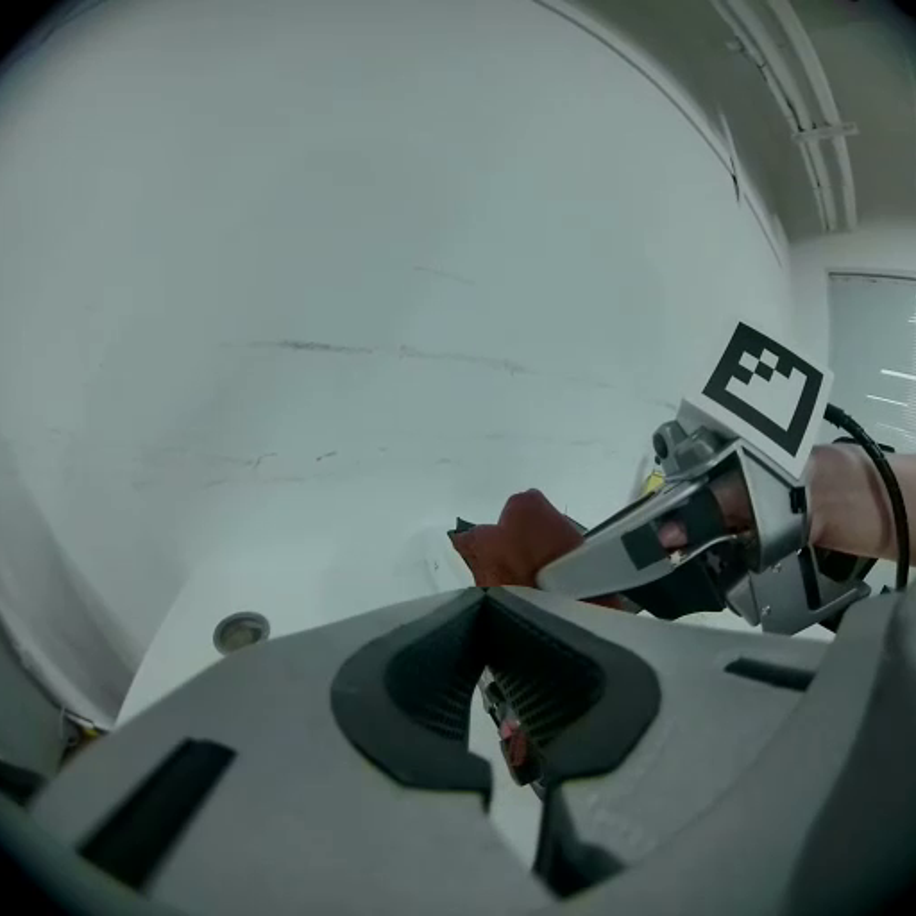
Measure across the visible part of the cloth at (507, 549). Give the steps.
Real size ≈ 6.8 cm
Edges: (473, 570), (564, 517)
Apparent size = √((564 − 473)² + (570 − 517)²) = 105 px
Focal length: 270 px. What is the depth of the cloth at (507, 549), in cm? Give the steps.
Depth = focal length × real size ÷ apparent size = 270 × 6.8 ÷ 105 = 17.5 cm
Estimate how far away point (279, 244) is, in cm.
22.3
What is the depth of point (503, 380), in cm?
38.2
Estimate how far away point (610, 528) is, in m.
0.134
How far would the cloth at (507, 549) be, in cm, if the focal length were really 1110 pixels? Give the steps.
Depth = focal length × real size ÷ apparent size = 1110 × 6.8 ÷ 105 = 71.9 cm
